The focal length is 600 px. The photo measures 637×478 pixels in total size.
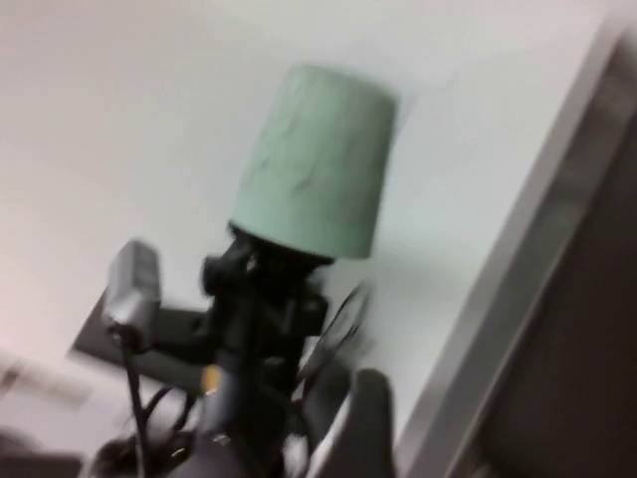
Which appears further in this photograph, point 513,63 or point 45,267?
point 45,267

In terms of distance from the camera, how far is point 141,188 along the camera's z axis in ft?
3.337

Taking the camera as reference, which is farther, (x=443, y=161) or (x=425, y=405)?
(x=443, y=161)

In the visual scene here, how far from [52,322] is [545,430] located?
32.50 inches

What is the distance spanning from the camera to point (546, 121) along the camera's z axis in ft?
2.351

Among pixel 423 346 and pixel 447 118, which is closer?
pixel 423 346

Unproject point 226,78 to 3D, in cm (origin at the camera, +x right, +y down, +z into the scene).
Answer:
(-14.0, -27.9, 100.2)

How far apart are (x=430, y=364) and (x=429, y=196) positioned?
29.6cm

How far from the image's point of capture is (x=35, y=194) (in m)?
0.990

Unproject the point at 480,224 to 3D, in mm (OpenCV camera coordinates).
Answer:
(212, -27, 754)

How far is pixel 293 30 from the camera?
1.004 metres

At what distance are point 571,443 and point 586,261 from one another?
0.596ft

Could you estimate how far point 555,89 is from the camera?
72.9cm

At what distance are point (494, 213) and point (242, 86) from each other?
0.491 metres

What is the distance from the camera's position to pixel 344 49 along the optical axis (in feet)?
3.380

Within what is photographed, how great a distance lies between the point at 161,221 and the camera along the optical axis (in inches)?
40.77

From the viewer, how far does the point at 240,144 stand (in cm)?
103.4
